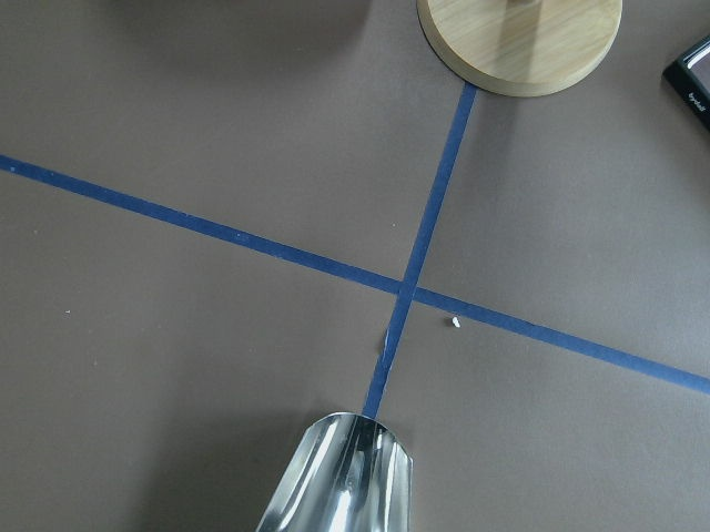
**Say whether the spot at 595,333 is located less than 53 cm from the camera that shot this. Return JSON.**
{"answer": true}

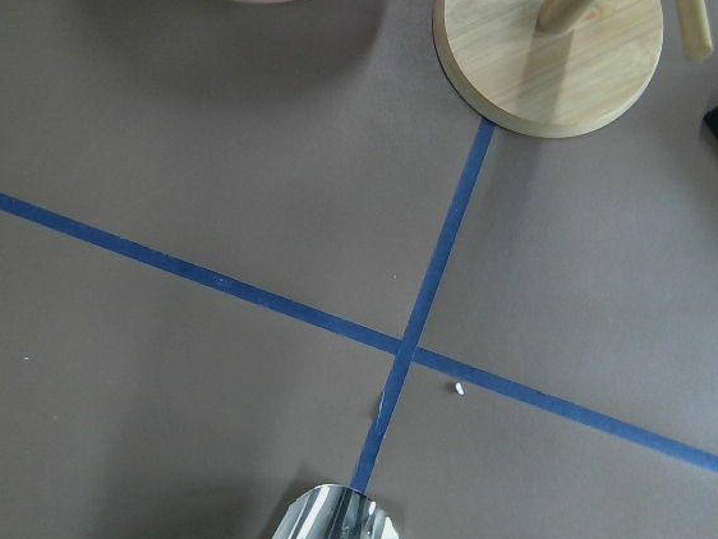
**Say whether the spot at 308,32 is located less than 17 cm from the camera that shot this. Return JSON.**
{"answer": false}

